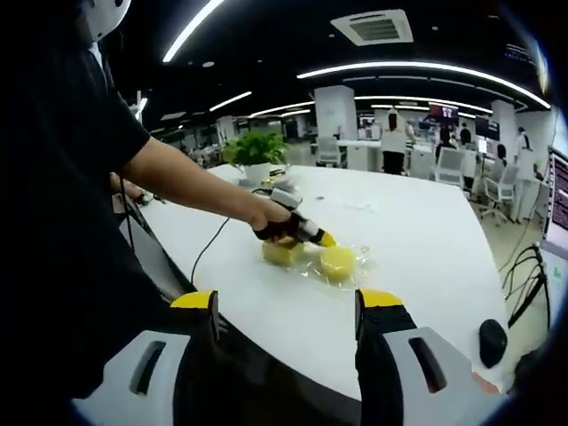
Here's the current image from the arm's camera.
Q1. When sorting by increasing size, is it an error if the round yellow bagged block @ (338, 259) comes earlier than the potted plant?
Options: no | yes
A1. no

Q2. Moving straight at a fixed speed, which of the round yellow bagged block @ (338, 259) or the potted plant would take the camera fewer seconds to touch?
Options: the potted plant | the round yellow bagged block
A2. the round yellow bagged block

Q3. Rebuilding this photo as paper cutout layers, should the round yellow bagged block @ (338, 259) be placed behind the potted plant?
Options: no | yes
A3. no

Q4. With y measured upward from the image's bottom edge, which of the potted plant or the round yellow bagged block @ (338, 259) comes first when sorting by y ascending?
Options: the potted plant | the round yellow bagged block
A4. the round yellow bagged block

Q5. Which of the potted plant or the round yellow bagged block @ (338, 259) would leave less free room in a box after being packed?
Options: the round yellow bagged block | the potted plant
A5. the potted plant

